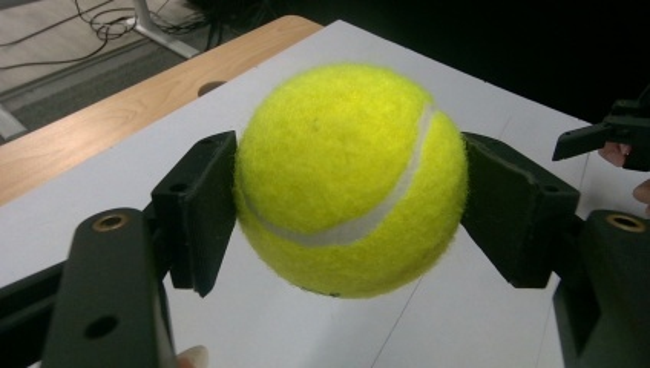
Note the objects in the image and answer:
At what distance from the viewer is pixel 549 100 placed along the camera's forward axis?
87.6cm

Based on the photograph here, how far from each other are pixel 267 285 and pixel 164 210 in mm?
178

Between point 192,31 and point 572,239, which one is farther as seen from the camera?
point 192,31

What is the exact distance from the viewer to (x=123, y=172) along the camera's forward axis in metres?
0.291

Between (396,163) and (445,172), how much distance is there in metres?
0.014

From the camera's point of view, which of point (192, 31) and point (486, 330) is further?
point (192, 31)

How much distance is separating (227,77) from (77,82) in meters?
1.382

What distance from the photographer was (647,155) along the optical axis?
0.869 feet

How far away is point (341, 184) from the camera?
0.248 feet

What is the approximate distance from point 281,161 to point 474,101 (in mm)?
419

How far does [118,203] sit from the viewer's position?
0.270 m

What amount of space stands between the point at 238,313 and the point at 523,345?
0.201m

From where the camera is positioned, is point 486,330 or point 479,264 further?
point 479,264

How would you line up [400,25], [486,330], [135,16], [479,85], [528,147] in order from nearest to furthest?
[486,330]
[528,147]
[479,85]
[400,25]
[135,16]

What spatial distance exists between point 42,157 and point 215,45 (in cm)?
159.7

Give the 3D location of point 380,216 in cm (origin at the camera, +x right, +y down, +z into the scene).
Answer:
(1.3, 0.8, 7.6)

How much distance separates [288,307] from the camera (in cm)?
23.1

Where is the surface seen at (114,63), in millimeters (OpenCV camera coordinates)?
(-978, -562, 1540)

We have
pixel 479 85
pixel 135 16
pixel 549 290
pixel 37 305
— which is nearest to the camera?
pixel 37 305

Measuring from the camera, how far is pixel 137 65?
1555 mm

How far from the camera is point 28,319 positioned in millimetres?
62

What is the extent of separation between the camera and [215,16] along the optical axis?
5.858ft

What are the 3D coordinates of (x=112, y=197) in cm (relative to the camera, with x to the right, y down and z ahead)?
(-17.4, 1.1, 27.3)
